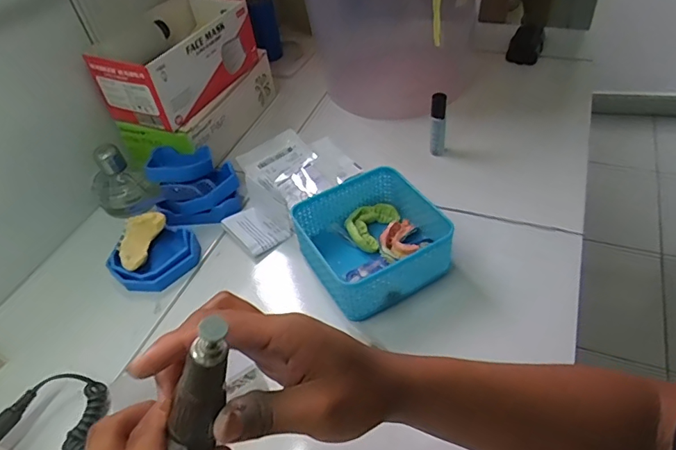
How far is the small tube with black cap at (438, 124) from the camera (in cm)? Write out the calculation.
Endpoints: (439, 92), (436, 156)
Actual span ≈ 8.3 cm
Apparent span = √((439 − 436)² + (156 − 92)²) = 64 px
Focal length ≈ 480 px
Distance = focal length × actual span / apparent span = 480 × 8.3 / 64 = 62.3 cm
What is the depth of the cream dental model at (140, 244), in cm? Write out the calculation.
Endpoints: (156, 211), (124, 269)
Actual span ≈ 7.4 cm
Apparent span = √((156 − 124)² + (269 − 211)²) = 66 px
Distance = focal length × actual span / apparent span = 480 × 7.4 / 66 = 53.8 cm
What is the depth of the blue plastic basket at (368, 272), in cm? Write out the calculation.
Endpoints: (315, 275), (437, 207)
Actual span ≈ 14.8 cm
Apparent span = √((437 − 315)² + (275 − 207)²) = 140 px
Distance = focal length × actual span / apparent span = 480 × 14.8 / 140 = 50.7 cm
